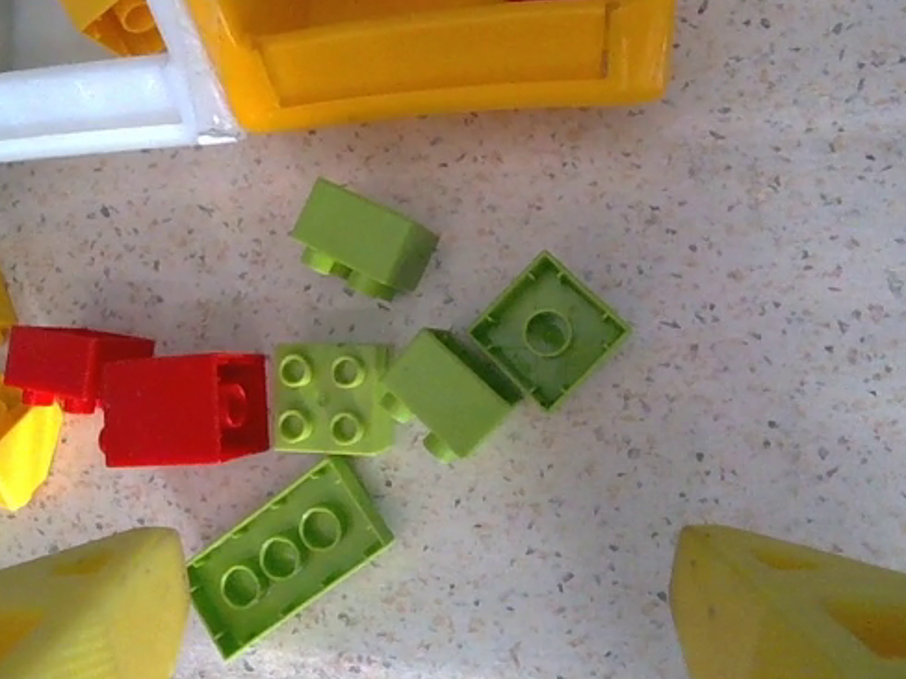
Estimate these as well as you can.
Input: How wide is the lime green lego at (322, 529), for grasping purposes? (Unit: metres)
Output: approx. 0.031 metres
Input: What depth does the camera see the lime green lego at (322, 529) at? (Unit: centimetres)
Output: approx. 21.7 centimetres
